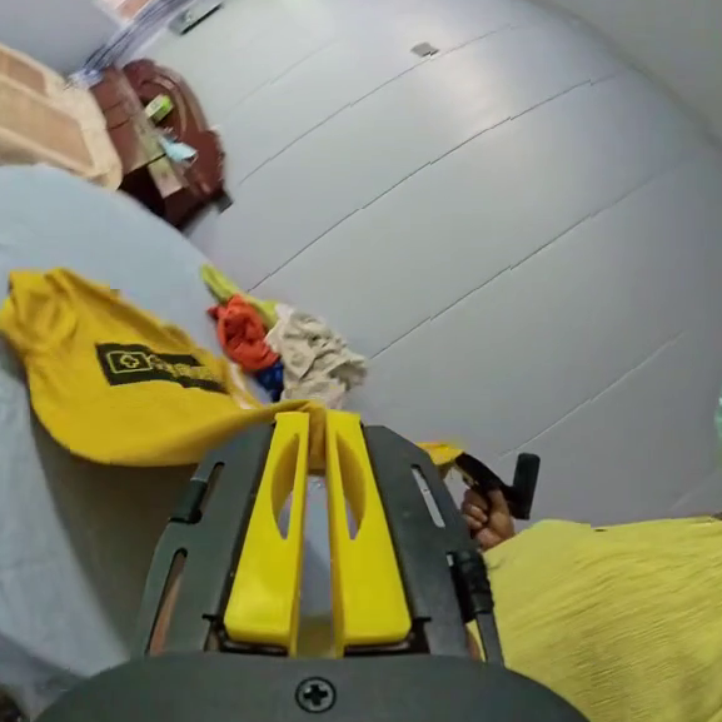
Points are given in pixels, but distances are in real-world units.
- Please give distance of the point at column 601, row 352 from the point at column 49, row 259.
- 1618 mm
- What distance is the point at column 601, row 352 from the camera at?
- 1165 mm
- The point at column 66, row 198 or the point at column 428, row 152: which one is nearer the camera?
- the point at column 66, row 198
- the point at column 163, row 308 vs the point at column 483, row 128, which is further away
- the point at column 483, row 128
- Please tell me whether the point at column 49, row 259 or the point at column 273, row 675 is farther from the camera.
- the point at column 49, row 259
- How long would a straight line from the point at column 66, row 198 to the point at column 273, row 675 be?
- 1027 mm
